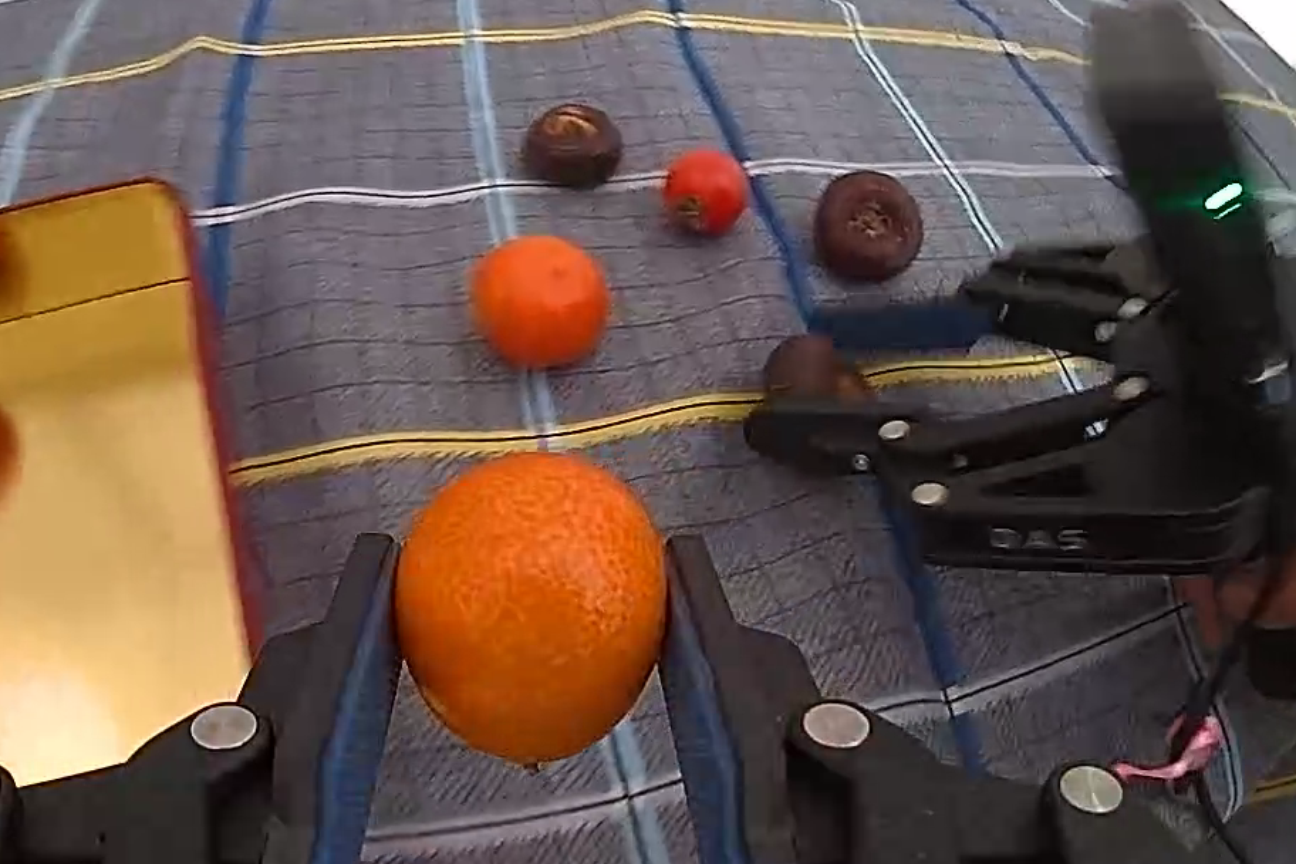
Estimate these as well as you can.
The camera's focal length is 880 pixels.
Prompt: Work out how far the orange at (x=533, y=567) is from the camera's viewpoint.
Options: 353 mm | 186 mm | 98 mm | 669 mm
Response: 98 mm

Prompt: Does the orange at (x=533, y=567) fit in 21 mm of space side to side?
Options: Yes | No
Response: No

